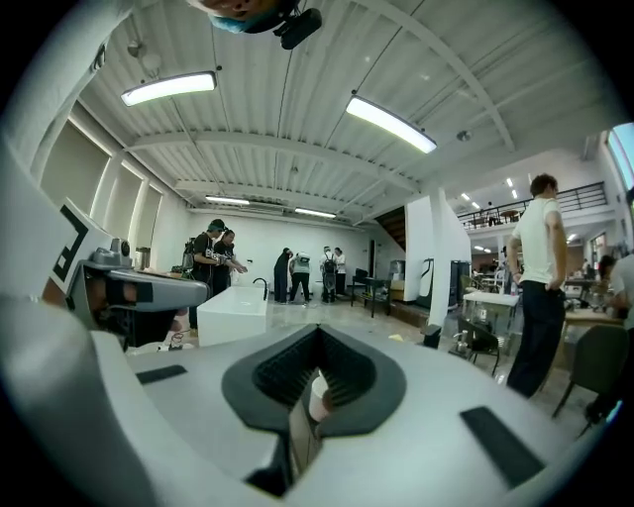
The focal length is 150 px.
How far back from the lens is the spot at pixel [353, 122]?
About 123.6 centimeters.
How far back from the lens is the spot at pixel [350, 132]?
About 136.2 centimeters.
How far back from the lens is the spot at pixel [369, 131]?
About 131.4 centimeters.
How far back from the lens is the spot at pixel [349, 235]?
About 394.6 centimeters.
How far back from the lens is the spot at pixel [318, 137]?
About 145.7 centimeters.
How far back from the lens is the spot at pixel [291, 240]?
About 360.5 centimeters.
